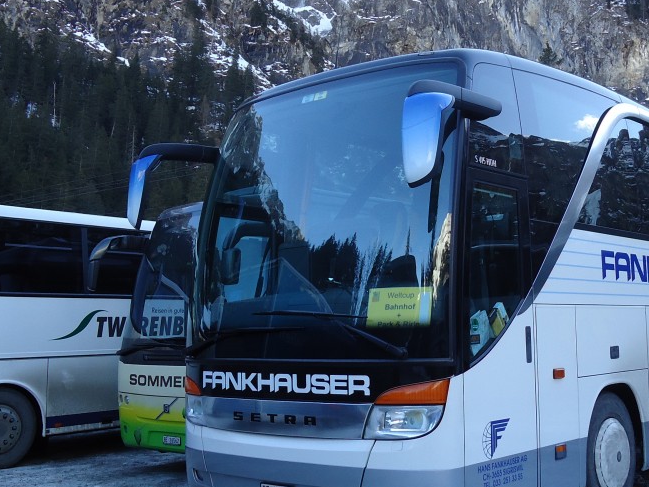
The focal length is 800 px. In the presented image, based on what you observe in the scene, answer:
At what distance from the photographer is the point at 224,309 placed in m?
5.50

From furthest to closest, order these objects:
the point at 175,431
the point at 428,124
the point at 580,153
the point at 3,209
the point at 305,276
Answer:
the point at 3,209 → the point at 175,431 → the point at 580,153 → the point at 305,276 → the point at 428,124

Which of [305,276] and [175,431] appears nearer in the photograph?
[305,276]

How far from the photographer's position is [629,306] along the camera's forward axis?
640 centimetres

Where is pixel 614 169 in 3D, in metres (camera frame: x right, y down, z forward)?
(2.41, -0.62, 6.44)

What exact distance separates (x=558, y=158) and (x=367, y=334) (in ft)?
7.06

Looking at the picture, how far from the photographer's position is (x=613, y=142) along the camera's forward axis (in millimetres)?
6470

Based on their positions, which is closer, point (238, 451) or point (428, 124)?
point (428, 124)

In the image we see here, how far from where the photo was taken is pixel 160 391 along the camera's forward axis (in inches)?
353

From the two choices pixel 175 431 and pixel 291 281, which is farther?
pixel 175 431

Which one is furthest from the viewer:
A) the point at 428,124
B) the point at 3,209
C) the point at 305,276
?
the point at 3,209

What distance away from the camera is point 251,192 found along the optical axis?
18.5 feet

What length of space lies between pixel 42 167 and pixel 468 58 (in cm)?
7870

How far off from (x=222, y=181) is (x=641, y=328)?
3.66 meters

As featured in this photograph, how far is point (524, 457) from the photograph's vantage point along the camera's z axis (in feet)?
16.5

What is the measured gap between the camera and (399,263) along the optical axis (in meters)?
4.73

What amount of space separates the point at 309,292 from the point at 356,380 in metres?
0.65

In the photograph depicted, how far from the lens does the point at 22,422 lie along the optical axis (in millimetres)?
10424

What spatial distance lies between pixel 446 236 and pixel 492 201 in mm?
554

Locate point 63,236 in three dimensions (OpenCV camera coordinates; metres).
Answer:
(-3.54, -0.09, 11.30)

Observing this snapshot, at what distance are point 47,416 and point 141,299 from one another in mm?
2376

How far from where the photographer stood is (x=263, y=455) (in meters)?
5.10

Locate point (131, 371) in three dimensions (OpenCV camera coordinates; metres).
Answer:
(-2.19, 1.47, 9.39)
